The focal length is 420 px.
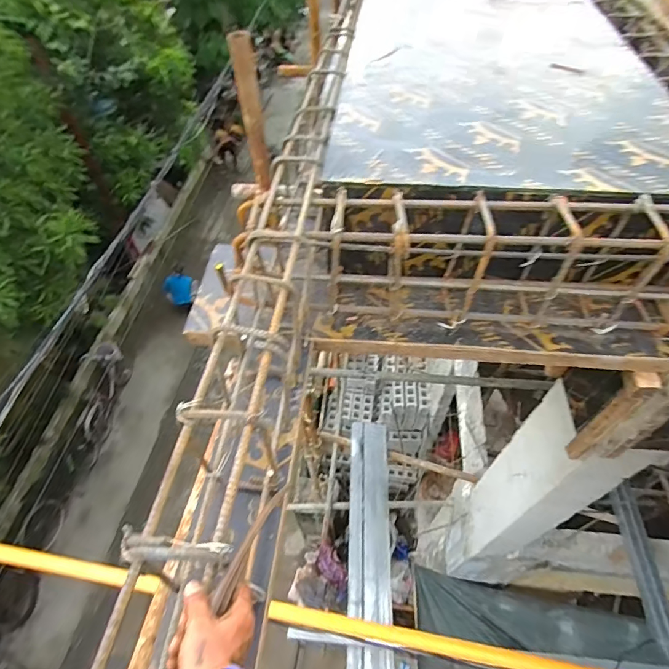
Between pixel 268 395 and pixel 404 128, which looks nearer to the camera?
pixel 268 395

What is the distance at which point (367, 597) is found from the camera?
231.9 centimetres

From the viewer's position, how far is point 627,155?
0.90m

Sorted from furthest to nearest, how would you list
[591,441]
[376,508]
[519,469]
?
[376,508] → [519,469] → [591,441]

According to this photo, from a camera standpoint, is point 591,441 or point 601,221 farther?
point 591,441

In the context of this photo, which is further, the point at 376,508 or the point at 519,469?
the point at 376,508

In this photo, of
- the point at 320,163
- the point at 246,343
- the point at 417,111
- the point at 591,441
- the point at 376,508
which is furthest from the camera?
the point at 376,508

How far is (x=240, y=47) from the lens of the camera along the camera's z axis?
1057 mm

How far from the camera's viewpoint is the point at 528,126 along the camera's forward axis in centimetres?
100.7

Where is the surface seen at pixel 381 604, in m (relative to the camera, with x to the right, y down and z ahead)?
(0.254, 1.460, 2.269)

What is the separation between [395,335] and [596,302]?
48.6 cm

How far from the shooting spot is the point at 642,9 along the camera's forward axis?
5.263ft

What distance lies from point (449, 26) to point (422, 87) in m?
0.54

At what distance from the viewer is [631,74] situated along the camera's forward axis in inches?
45.86

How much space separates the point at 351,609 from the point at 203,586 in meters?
2.24

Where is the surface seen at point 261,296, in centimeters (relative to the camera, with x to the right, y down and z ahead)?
(-15.8, -8.2, 90.8)

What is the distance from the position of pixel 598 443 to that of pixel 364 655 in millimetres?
1702

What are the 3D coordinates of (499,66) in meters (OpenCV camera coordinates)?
(0.482, -0.784, 1.226)

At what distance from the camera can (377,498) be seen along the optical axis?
2635mm

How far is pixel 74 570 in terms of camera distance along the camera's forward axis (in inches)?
84.12

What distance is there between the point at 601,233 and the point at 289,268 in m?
0.69

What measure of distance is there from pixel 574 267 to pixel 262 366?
817 mm

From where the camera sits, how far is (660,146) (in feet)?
3.13
